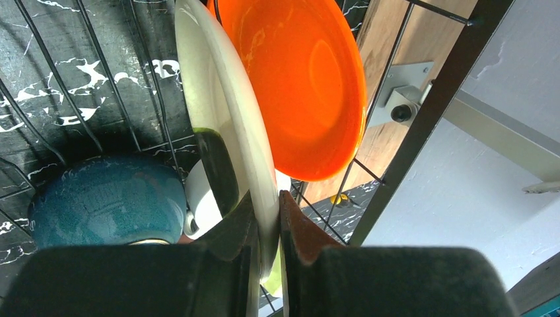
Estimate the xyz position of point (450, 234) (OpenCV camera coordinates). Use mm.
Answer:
(379, 159, 612)

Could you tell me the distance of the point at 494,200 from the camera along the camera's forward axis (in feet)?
1.692

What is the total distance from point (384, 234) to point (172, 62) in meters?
0.727

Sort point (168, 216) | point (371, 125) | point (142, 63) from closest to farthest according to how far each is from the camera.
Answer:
point (142, 63) < point (168, 216) < point (371, 125)

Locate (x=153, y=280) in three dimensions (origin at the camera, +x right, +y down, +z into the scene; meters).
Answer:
(-0.013, 0.013, 0.031)

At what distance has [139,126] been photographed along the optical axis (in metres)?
0.249

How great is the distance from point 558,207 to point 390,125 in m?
0.286

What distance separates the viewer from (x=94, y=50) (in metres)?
0.192

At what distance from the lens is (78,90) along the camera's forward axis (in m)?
0.204

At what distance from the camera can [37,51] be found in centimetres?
17.7

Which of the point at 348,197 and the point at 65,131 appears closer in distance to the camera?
the point at 65,131

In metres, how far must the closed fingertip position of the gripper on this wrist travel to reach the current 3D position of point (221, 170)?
0.065

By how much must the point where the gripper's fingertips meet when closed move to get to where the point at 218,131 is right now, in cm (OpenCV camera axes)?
(-3.6, -3.8, 4.8)

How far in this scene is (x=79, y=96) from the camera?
8.15 inches

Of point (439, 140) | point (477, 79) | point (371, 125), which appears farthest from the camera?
point (439, 140)

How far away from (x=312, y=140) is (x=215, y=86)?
7.5cm

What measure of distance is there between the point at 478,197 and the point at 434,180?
88 millimetres

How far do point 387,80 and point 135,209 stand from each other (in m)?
0.330

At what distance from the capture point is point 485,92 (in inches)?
18.88

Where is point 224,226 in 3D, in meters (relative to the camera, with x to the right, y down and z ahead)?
(-0.016, 0.021, 0.093)

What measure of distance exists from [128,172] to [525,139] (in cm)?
36.4

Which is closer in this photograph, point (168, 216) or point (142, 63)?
point (142, 63)

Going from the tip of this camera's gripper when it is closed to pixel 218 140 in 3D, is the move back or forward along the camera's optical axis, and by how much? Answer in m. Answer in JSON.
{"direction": "forward", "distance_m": 0.050}

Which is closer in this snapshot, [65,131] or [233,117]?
[233,117]

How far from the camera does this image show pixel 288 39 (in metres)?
0.175

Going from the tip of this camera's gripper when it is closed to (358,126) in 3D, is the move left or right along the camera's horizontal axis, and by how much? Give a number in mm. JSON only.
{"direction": "right", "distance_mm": 47}

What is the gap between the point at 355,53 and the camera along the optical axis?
0.131 metres
